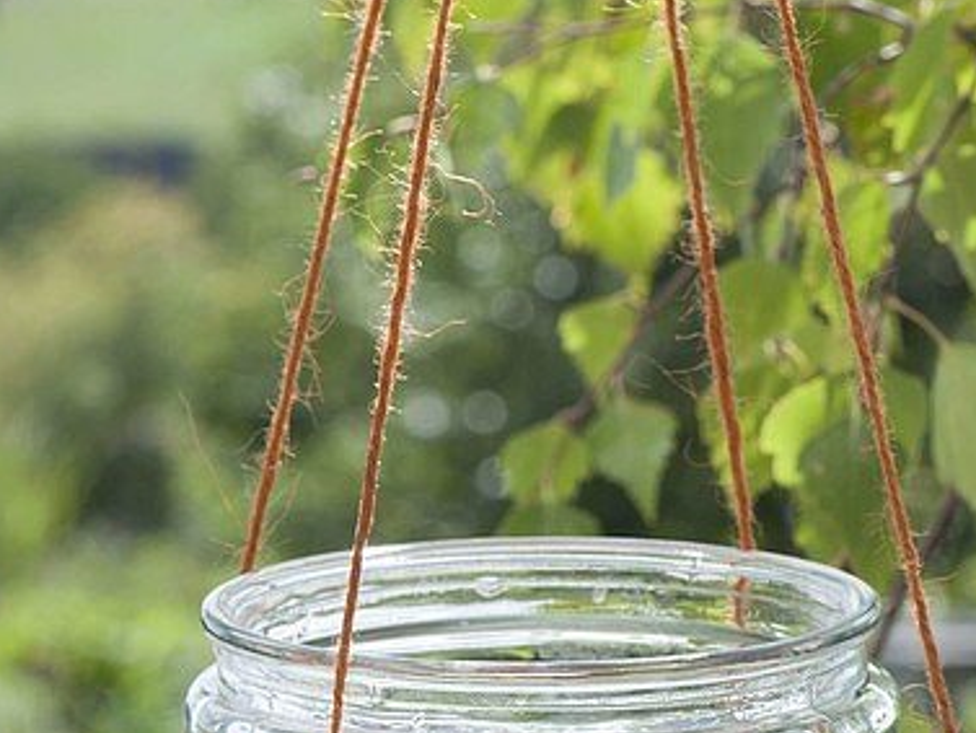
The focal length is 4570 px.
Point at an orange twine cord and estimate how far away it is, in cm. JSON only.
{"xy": [837, 262], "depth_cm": 104.6}
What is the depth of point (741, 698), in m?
1.069
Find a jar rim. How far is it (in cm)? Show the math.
Pixel: (521, 586)
Endpoints: (203, 615), (876, 615)
Size in the image = 876 − 203 = 673 px
True size ≈ 17.0 cm
Depth = focal length × true size / size in the image = 4570 × 17.0 / 673 = 115.4 cm
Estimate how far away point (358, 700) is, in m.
1.070
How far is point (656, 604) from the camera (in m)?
1.188
